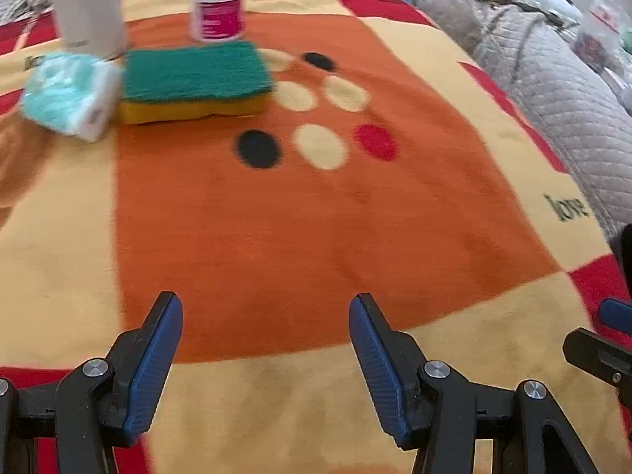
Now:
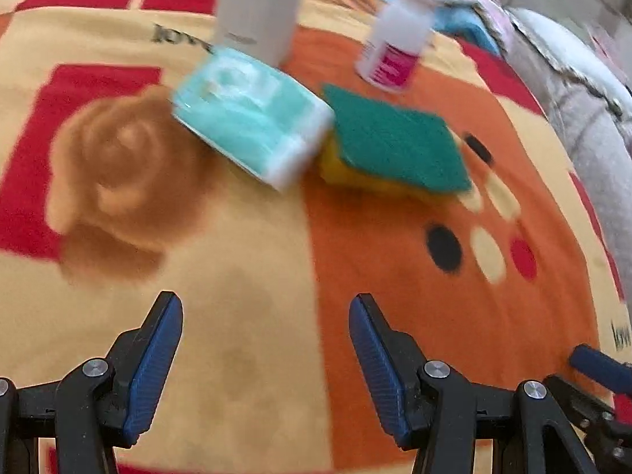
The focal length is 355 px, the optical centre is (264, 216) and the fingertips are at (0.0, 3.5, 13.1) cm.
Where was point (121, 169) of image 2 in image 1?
out of view
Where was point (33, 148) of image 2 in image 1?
out of view
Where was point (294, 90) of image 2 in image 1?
[87, 61]
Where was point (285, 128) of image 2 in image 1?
[83, 91]
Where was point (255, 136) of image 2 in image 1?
[63, 105]
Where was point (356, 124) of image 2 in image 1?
[144, 69]
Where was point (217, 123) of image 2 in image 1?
[41, 106]
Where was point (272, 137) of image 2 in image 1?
[74, 101]
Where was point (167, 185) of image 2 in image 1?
[18, 163]
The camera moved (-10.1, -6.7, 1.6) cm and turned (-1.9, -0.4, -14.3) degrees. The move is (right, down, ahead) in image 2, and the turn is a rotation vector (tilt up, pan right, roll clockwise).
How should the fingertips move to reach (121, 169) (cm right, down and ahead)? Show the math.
Match in image 1: out of view, so can't triangulate
Depth ≈ 18.2 cm
Right of the camera ≈ -7.8 cm
Down from the camera ≈ -2.6 cm
From the fingertips = (right, down, depth) − fingertips = (-7.8, -2.6, 18.2) − (0.0, 3.5, 13.1) = (-7.8, -6.1, 5.1) cm
Is that point where the fingertips would close? no
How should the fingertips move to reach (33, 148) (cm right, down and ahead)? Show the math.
Match in image 1: out of view, so can't triangulate
Depth ≈ 17.7 cm
Right of the camera ≈ -13.9 cm
Down from the camera ≈ -4.0 cm
From the fingertips = (right, down, depth) − fingertips = (-13.9, -4.0, 17.7) − (0.0, 3.5, 13.1) = (-13.9, -7.5, 4.6) cm
Is that point where the fingertips would close? no
